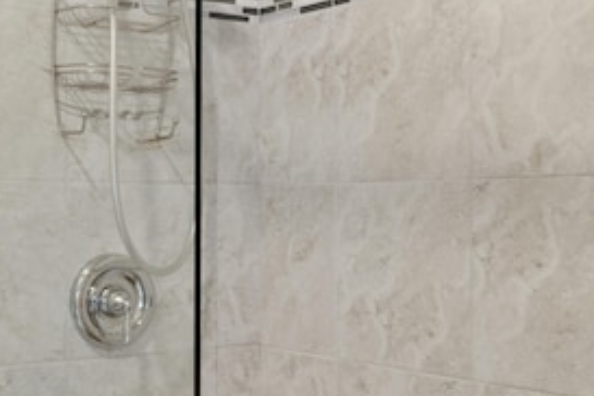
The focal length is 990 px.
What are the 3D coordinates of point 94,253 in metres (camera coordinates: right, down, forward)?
(-0.27, 0.07, 1.27)

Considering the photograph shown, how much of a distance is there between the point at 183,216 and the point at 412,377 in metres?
0.73

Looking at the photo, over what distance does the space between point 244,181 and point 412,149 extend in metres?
0.47

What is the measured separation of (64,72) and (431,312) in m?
0.76

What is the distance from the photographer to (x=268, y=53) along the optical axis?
2107 mm

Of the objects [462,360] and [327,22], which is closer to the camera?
[462,360]

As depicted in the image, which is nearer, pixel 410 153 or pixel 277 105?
pixel 410 153

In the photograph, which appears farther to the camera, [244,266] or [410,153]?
[244,266]

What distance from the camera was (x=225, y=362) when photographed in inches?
81.2

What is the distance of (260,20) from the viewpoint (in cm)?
213

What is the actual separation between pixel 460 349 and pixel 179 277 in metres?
0.66

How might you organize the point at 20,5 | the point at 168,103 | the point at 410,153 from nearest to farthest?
the point at 168,103
the point at 20,5
the point at 410,153

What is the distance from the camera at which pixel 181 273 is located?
1.16 meters

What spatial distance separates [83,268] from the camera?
1.29 m

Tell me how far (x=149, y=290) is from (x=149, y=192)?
0.12 metres

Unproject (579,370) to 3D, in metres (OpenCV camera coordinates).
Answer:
(0.41, 0.25, 1.47)

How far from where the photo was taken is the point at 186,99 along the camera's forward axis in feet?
3.77

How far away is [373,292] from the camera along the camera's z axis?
1.83 metres

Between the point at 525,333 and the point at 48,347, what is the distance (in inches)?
28.5

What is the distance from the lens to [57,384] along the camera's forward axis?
1.35 m

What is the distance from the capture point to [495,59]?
1.61m

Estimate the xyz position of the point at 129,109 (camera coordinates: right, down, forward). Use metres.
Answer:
(-0.21, -0.11, 1.22)

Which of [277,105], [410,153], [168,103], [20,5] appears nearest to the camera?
[168,103]
